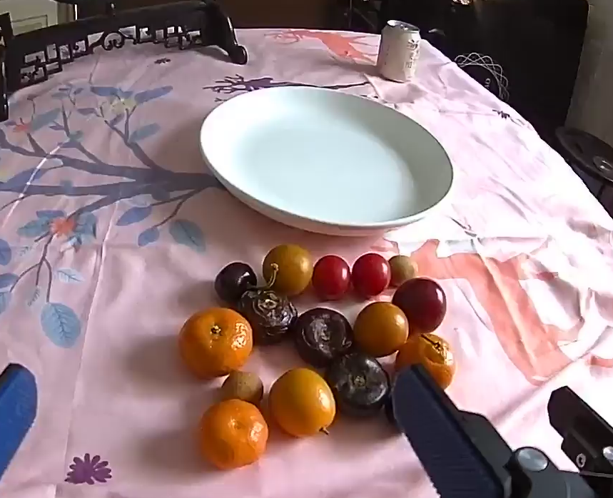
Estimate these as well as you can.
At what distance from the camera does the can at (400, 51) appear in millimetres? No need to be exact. roughly 625 millimetres
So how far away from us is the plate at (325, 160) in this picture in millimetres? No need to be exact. roughly 448 millimetres
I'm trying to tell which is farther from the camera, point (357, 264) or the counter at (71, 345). point (357, 264)
